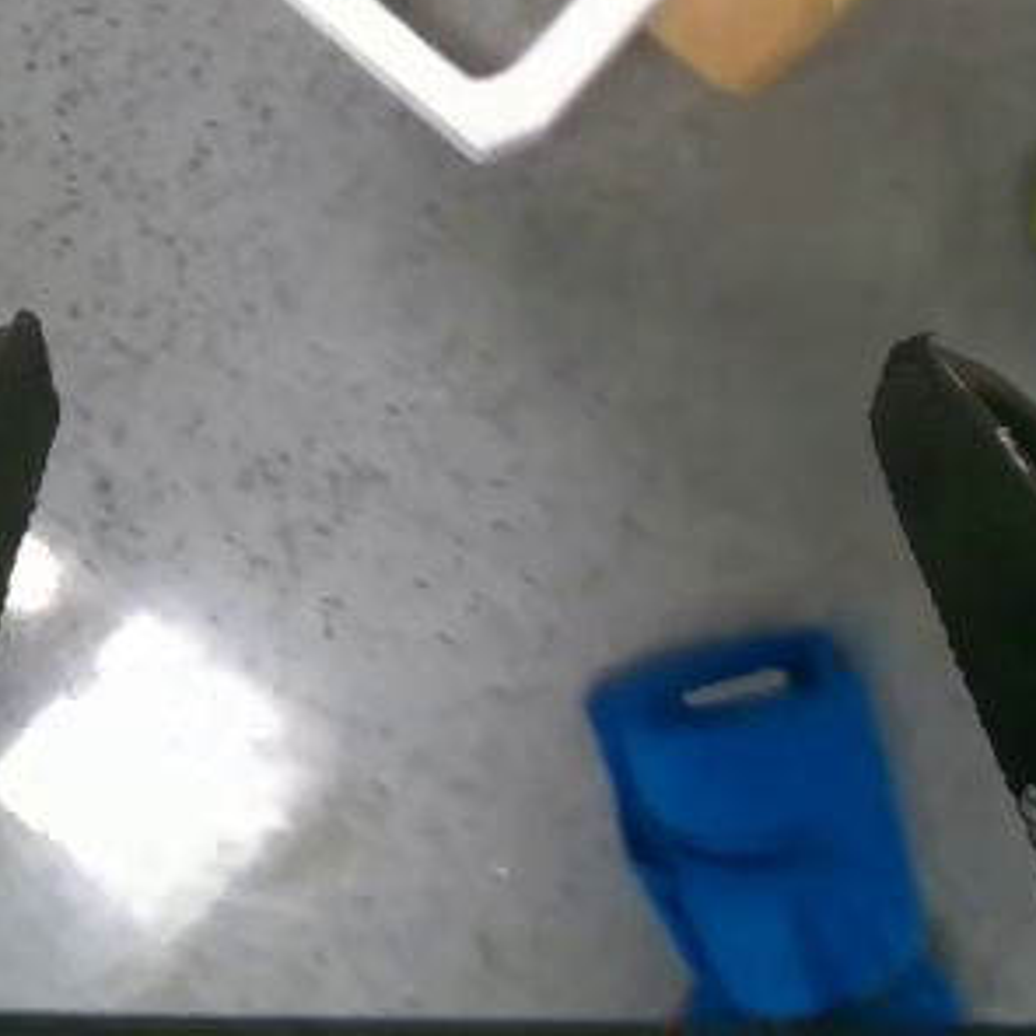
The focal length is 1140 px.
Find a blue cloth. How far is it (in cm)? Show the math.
Location: (747, 775)
Edge pixels: (649, 888), (897, 813)
Apparent span = sqrt((897 - 649)^2 + (888 - 813)^2) = 259 px
Real span: about 5.9 cm
Distance from the camera = focal length * real span / apparent span = 1140 * 5.9 / 259 = 26.0 cm
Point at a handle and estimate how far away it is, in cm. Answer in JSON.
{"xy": [498, 110], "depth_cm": 25.2}
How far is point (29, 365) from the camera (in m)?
0.12
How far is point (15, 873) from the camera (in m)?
0.30
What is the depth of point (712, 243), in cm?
29.5
